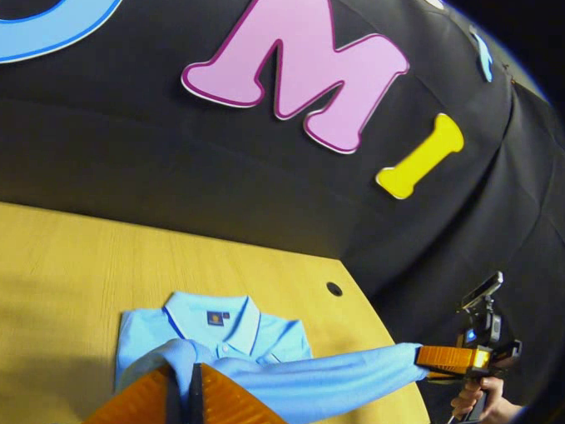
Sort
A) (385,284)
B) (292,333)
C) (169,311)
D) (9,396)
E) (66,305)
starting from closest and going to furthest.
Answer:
(9,396)
(66,305)
(169,311)
(292,333)
(385,284)

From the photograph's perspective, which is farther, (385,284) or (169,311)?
(385,284)

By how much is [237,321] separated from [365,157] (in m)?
0.423

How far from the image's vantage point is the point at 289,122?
40.8 cm

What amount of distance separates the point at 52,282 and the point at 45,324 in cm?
8.5

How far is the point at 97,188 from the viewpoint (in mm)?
364

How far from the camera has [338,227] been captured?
66.7cm

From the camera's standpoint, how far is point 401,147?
54.2 centimetres

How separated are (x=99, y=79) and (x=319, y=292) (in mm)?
650

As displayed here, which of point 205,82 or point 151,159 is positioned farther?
point 151,159

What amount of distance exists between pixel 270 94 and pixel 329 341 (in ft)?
1.695

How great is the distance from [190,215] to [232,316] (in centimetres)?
22.6

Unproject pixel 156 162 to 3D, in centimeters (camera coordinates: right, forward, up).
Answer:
(-18.6, 36.8, 9.2)

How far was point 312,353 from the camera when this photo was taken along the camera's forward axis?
17.19 inches

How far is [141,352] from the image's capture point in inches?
10.24

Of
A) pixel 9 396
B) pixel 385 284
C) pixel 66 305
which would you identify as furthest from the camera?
pixel 385 284

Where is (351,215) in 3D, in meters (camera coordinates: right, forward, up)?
(0.171, 0.642, -0.005)

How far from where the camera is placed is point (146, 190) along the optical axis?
1.324 ft

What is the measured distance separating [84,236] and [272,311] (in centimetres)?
39.5

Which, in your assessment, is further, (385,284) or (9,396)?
(385,284)

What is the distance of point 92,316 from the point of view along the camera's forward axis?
26.9 cm

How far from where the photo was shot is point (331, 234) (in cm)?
67.8

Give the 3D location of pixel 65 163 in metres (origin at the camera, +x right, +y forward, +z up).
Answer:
(-0.318, 0.302, 0.100)
